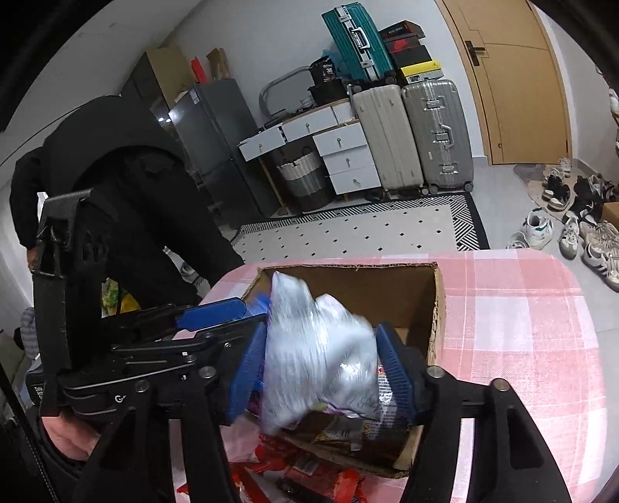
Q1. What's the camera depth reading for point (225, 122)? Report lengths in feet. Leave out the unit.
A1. 6.2

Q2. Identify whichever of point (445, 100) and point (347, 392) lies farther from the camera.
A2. point (445, 100)

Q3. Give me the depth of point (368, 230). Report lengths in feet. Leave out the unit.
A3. 5.1

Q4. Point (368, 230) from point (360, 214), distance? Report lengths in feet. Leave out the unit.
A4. 0.8

